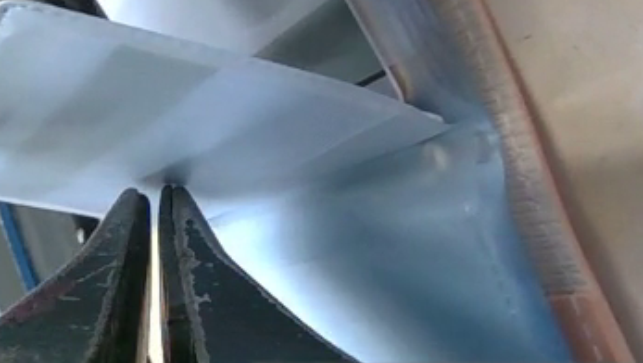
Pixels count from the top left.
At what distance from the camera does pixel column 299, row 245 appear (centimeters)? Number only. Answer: 13.2
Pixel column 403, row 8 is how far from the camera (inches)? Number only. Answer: 4.2
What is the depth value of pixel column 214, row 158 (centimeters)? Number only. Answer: 12.1
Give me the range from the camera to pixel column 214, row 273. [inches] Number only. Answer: 4.0
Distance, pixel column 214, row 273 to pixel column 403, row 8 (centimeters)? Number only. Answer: 4.2
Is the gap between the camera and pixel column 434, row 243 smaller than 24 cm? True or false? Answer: True.
